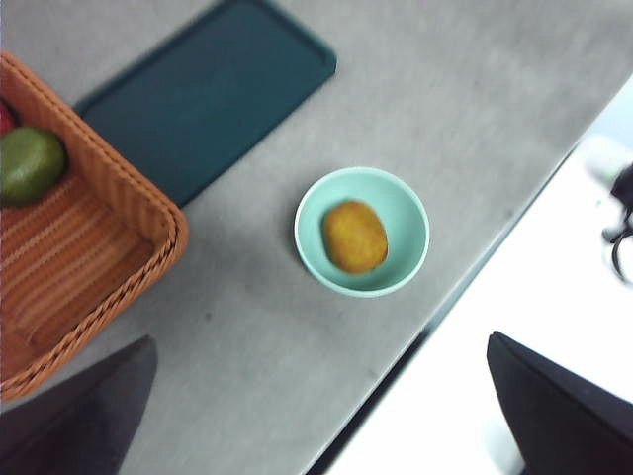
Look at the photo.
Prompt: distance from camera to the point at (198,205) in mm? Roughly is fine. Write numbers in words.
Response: Four hundred fifty-three millimetres.

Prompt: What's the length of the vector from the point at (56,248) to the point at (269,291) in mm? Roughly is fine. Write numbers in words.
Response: One hundred ninety-nine millimetres.

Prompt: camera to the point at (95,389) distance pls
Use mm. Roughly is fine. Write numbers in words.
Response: Ninety-four millimetres.

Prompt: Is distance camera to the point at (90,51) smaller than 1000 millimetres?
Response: Yes.

